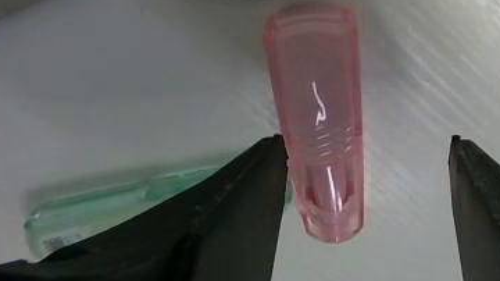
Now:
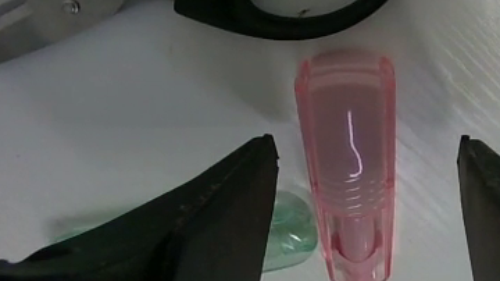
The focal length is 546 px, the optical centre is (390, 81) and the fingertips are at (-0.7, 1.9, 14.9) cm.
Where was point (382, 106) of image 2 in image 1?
[346, 55]
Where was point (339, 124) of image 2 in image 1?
[307, 73]
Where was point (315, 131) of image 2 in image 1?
[285, 81]
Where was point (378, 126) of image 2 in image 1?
[343, 75]
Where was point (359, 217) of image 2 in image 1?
[329, 165]
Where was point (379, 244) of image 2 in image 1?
[351, 193]
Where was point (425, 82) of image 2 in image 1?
[385, 30]
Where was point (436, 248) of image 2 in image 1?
[406, 196]
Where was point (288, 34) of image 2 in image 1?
out of view
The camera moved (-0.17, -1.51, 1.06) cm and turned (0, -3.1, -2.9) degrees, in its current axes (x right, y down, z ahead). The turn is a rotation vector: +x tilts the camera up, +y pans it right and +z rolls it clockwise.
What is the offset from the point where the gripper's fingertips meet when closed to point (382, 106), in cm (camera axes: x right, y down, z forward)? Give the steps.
In image 1: (346, 55)
Lens distortion: small
Without the rotation = (346, 55) rotated by (0, 3.1, 2.9) degrees = (377, 54)
Parallax in y = 54 - 106 = -52 px
Pixels from centre = 54 - 81 = -27 px
Depth = (focal length × move down - pixels from centre × move ahead) / parallax = (546 × (-1.51) - (-27) × 1.06) / (-52) = (-824.46 - (-28.62)) / (-52) = -795.84 / (-52) = 15.3 cm
Right of the camera = (x - centre x) × depth / focal length = (382 - 390) × 15.3 / 546 = -0.2 cm
Down from the camera = (y - centre y) × depth / focal length = (106 - 81) × 15.3 / 546 = 0.7 cm
Offset = (right, down, depth) - fingertips = (-0.2, 0.7, 15.3) - (-0.7, 1.9, 14.9) = (0.5, -1.2, 0.4) cm
Between the fingers? maybe
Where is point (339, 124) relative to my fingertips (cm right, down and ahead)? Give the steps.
In image 1: (307, 73)
Lens distortion: small
Without the rotation = (307, 73) rotated by (0, 3.1, 2.9) degrees = (338, 70)
Parallax in y = 70 - 124 = -54 px
Pixels from centre = 70 - 81 = -11 px
Depth = (focal length × move down - pixels from centre × move ahead) / parallax = (546 × (-1.51) - (-11) × 1.06) / (-54) = (-824.46 - (-11.66)) / (-54) = -812.8 / (-54) = 15.1 cm
Right of the camera = (x - centre x) × depth / focal length = (339 - 390) × 15.1 / 546 = -1.4 cm
Down from the camera = (y - centre y) × depth / focal length = (124 - 81) × 15.1 / 546 = 1.2 cm
Offset = (right, down, depth) - fingertips = (-1.4, 1.2, 15.1) - (-0.7, 1.9, 14.9) = (-0.7, -0.7, 0.2) cm
Between the fingers? maybe
